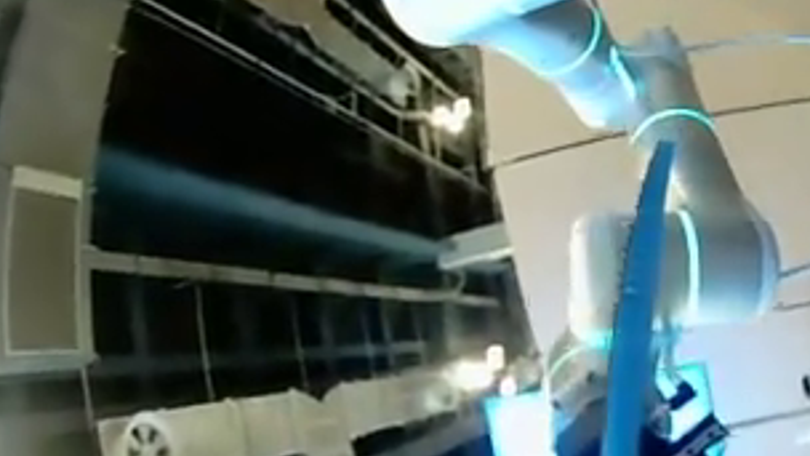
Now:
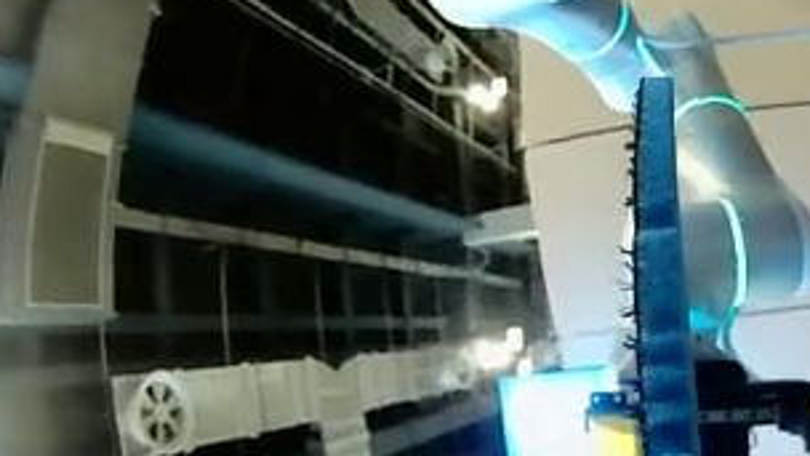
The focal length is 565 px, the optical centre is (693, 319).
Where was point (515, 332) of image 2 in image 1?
[495, 351]
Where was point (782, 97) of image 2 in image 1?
[748, 100]
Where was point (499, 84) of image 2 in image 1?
[463, 104]
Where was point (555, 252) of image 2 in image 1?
[531, 268]
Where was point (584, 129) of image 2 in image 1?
[556, 144]
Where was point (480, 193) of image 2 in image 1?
[451, 215]
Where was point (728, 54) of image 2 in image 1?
[698, 61]
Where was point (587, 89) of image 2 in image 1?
[559, 104]
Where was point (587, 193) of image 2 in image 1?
[561, 207]
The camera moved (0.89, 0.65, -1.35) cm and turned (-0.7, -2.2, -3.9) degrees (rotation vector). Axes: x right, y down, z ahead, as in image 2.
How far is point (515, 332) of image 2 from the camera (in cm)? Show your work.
Same point in image 1: (495, 351)
Lens distortion: too large to triangulate
Depth by eye ≈ 688.2 cm
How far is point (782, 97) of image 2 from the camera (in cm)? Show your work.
Same point in image 1: (748, 100)
Lens distortion: too large to triangulate
Depth by eye ≈ 211.9 cm
